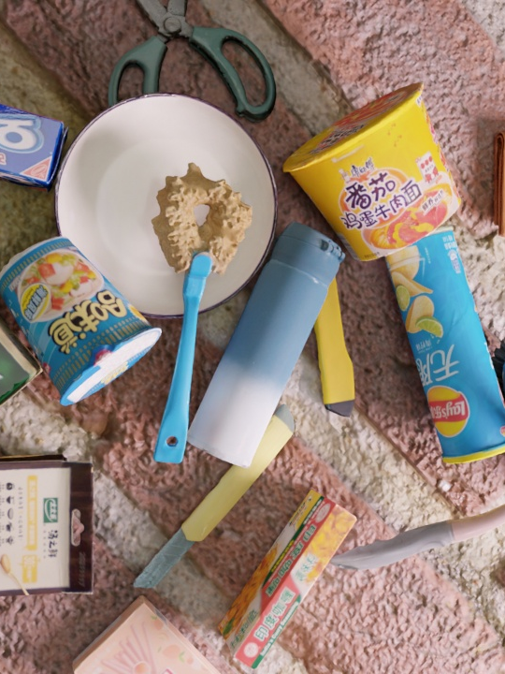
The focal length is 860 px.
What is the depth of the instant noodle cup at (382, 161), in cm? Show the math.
Edges: (282, 170), (421, 84)
Actual size across the line of sight: about 14.5 cm
Size in the image = sqrt((421 - 282)^2 + (170 - 84)^2) = 163 px
Distance from the camera = focal length * actual size / size in the image = 860 * 14.5 / 163 = 76.5 cm
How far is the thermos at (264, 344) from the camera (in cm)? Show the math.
Edges: (319, 231), (215, 457)
Actual size across the line of sight: about 22.2 cm
Size in the image = sqrt((319 - 215)^2 + (457 - 231)^2) = 249 px
Distance from the camera = focal length * actual size / size in the image = 860 * 22.2 / 249 = 76.7 cm
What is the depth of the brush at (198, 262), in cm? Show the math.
Edges: (233, 189), (154, 460)
Actual size across the line of sight: about 23.8 cm
Size in the image = sqrt((233 - 154)^2 + (460 - 189)^2) = 282 px
Distance from the camera = focal length * actual size / size in the image = 860 * 23.8 / 282 = 72.6 cm
